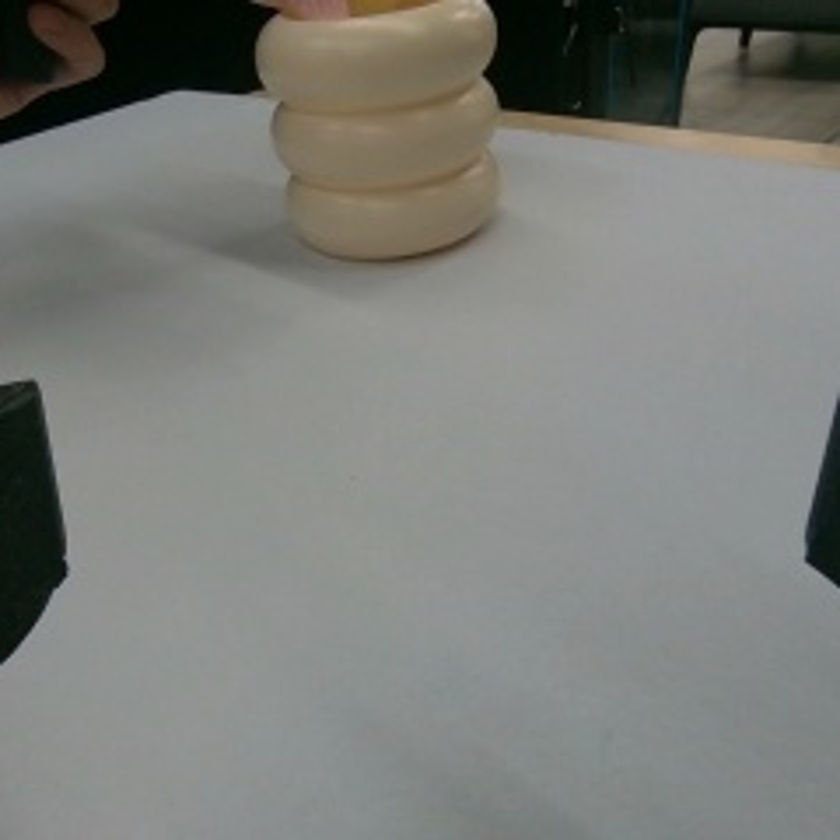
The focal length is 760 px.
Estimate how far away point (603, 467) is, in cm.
21.3
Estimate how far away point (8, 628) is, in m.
0.078
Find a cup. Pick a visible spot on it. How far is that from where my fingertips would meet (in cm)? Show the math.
Where the fingertips would meet: pixel (440, 463), depth ≈ 11.2 cm
Cup: pixel (390, 131), depth ≈ 30.9 cm
Ahead = object depth - fingertip depth = 30.9 - 11.2 = 19.7 cm
Right of the fingertips ≈ -0.5 cm
Down from the fingertips ≈ -12.4 cm
Total distance = √(ahead² + right² + down²) = √(19.7² + (-0.5)² + (-12.4)²) = 23.3 cm
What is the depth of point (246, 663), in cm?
17.4
